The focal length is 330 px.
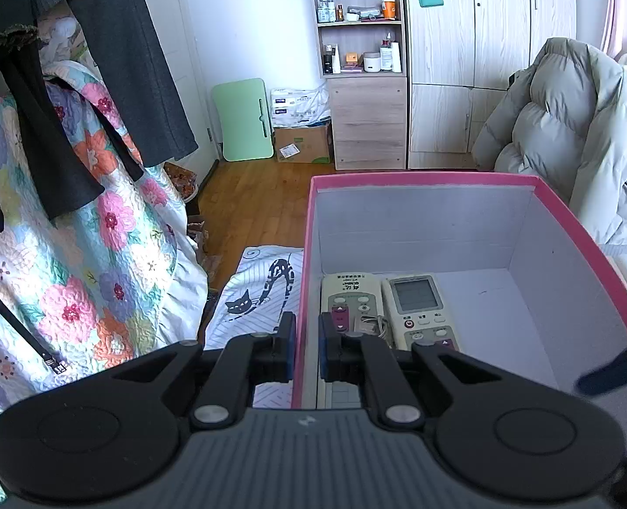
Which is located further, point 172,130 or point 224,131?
point 224,131

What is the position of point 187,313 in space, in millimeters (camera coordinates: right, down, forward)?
(-411, 197, 1008)

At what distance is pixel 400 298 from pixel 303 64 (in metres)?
1.985

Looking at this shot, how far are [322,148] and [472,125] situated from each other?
0.957 meters

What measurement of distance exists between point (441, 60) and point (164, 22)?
157.8 centimetres

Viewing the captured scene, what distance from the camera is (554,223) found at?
212 mm

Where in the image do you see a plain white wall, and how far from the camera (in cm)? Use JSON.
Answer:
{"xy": [248, 26], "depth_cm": 167.6}

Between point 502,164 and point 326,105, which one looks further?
point 326,105

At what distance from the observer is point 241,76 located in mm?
1922

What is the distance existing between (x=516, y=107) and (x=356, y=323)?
3.655 feet

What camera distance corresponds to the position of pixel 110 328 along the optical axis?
0.675m

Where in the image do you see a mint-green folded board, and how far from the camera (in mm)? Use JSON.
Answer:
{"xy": [245, 120], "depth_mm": 2102}

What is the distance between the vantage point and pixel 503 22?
1226 millimetres

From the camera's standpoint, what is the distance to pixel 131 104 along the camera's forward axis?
0.661 metres

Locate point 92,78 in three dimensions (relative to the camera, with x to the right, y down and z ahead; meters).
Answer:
(-0.551, -0.437, 0.591)

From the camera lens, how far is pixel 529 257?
25.3cm

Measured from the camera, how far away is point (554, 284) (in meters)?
0.213

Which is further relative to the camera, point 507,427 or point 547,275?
point 547,275

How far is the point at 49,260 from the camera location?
0.487 m

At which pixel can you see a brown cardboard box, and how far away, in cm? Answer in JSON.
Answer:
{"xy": [303, 144], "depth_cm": 202.7}
